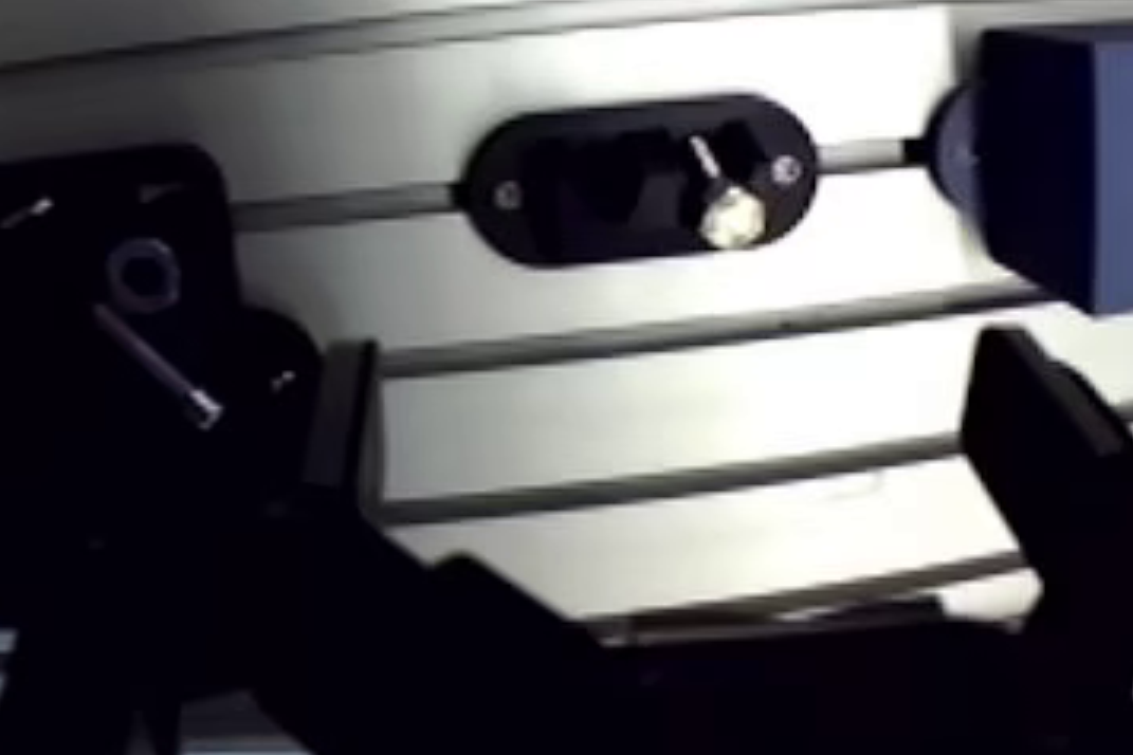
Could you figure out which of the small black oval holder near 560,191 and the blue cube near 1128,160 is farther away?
small black oval holder
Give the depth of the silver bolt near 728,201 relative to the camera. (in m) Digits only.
0.307
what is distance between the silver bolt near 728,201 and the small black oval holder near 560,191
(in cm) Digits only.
5.3
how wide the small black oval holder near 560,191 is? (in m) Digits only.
0.045
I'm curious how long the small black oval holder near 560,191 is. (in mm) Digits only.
108
